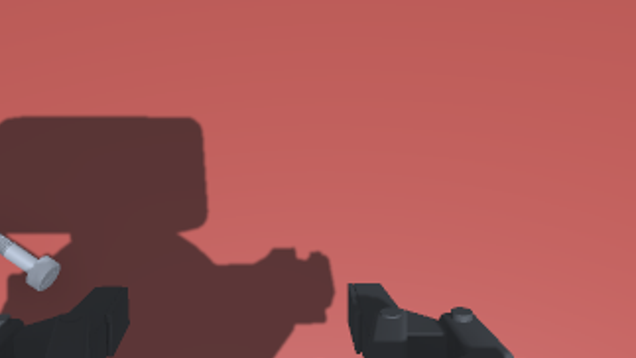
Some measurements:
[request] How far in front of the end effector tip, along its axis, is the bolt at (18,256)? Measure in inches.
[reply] 2.7
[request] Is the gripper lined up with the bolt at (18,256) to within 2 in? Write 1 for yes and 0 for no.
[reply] 0
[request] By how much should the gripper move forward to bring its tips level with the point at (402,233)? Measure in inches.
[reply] 3.8
